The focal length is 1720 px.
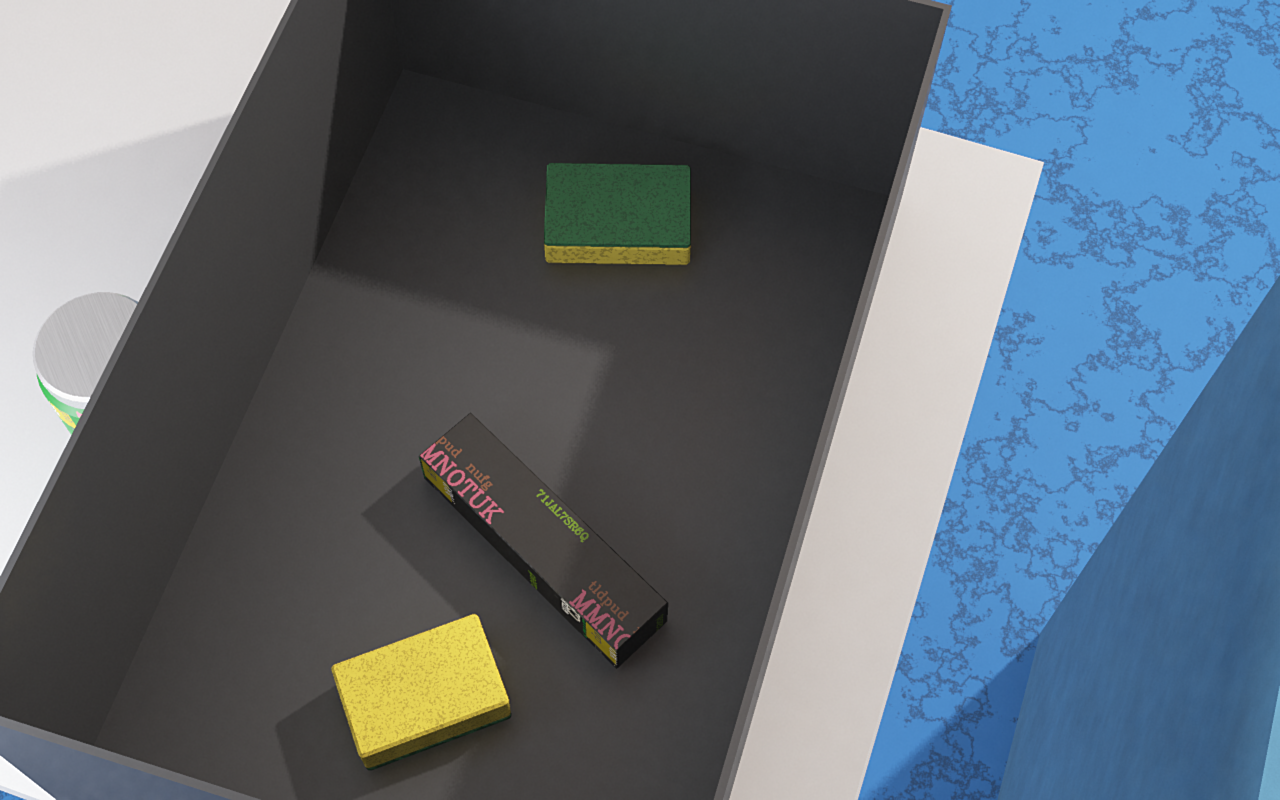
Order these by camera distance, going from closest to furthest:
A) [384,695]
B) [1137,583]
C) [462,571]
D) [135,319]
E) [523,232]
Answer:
[135,319] → [384,695] → [462,571] → [523,232] → [1137,583]

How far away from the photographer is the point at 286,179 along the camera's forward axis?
1.154 metres

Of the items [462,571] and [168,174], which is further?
[168,174]

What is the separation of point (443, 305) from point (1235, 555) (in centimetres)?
58.2

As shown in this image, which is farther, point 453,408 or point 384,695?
point 453,408

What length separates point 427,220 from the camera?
4.170ft

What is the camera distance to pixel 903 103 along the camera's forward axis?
118.3cm

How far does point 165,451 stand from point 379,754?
0.760ft

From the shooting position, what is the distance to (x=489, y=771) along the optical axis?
42.91 inches

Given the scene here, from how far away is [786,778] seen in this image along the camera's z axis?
109.2 cm

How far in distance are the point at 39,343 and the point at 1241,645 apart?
2.543 feet

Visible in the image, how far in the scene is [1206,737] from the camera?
110.9cm

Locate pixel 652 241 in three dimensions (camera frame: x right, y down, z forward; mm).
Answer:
(9, -113, 1229)

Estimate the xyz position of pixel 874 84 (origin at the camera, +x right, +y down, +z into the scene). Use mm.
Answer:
(160, -215, 1175)

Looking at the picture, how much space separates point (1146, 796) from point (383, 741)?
0.552 m

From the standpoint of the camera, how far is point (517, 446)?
119.0 cm

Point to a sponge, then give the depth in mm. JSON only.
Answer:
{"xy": [617, 213], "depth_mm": 1240}

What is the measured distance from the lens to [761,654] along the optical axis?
2.951 feet
